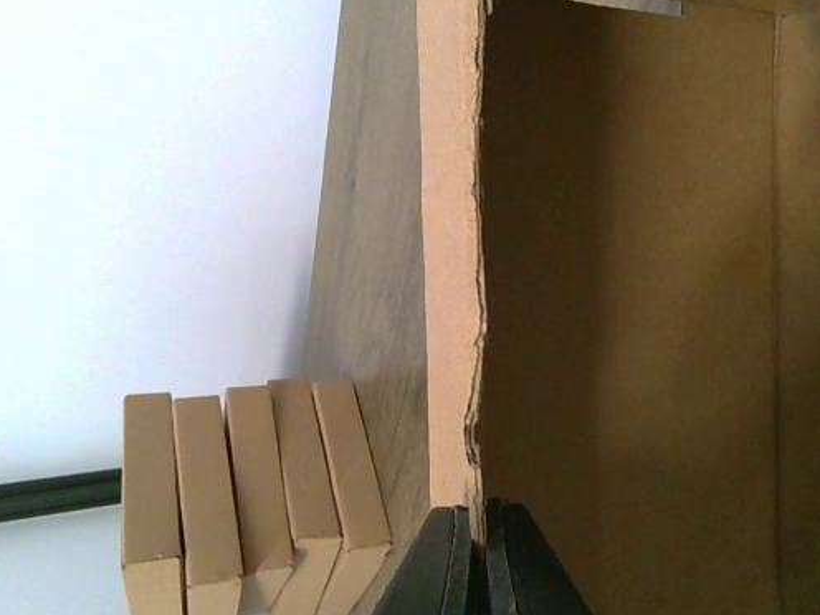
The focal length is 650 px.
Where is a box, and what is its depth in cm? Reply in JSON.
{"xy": [151, 548], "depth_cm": 38.7}
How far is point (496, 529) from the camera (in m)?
0.080
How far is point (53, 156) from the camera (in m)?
0.515
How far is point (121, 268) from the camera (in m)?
0.594
